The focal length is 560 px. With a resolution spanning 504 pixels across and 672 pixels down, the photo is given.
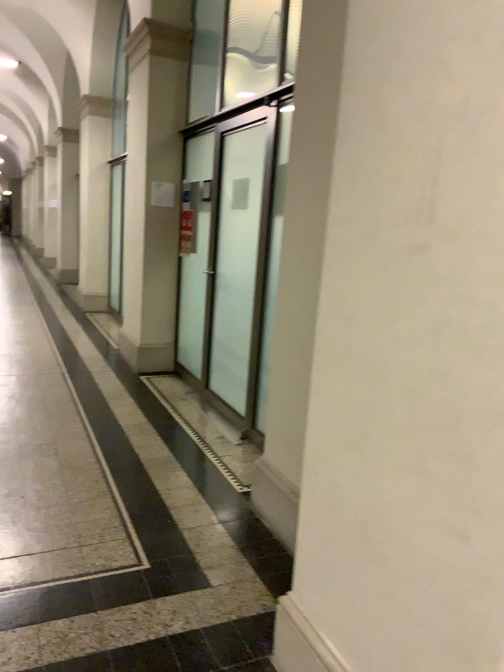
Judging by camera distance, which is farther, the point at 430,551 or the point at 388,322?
the point at 388,322

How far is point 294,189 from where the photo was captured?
250cm

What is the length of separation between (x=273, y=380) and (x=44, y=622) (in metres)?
1.73

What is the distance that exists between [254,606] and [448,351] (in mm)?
1385

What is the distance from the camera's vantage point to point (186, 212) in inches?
196

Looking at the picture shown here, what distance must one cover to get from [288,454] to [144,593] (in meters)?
0.89

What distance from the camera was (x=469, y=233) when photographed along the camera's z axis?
108 cm

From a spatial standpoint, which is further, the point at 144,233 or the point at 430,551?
the point at 144,233

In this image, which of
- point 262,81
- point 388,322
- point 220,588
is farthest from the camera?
point 262,81

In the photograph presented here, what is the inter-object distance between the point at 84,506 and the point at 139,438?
90 cm

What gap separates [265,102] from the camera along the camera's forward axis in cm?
328

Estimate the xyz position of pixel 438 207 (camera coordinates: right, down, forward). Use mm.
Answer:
(392, -253, 1164)

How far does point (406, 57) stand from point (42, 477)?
2.61 m

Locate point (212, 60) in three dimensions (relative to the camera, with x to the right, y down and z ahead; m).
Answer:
(-0.32, -2.20, 4.57)

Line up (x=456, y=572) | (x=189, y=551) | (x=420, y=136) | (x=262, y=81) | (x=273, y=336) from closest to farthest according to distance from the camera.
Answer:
(x=456, y=572), (x=420, y=136), (x=189, y=551), (x=273, y=336), (x=262, y=81)

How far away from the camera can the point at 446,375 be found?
1140 mm

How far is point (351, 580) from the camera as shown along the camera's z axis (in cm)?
147

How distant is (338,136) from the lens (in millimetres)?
1536

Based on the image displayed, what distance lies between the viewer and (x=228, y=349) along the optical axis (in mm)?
4277

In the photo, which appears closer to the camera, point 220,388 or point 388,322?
point 388,322

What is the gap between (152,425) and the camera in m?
3.78

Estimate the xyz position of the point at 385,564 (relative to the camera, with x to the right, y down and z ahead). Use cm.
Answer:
(32, 57, 134)

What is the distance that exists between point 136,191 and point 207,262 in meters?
1.01
